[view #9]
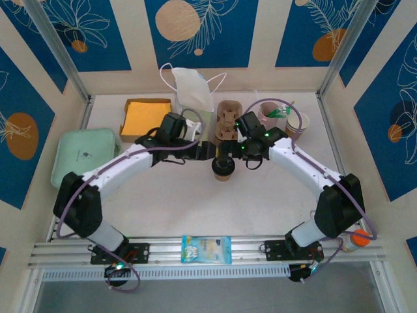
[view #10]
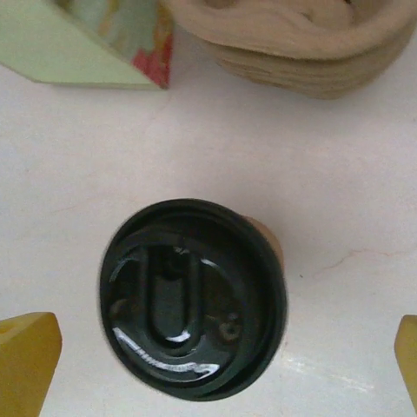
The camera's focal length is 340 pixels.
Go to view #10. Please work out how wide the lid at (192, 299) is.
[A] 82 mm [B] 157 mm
A
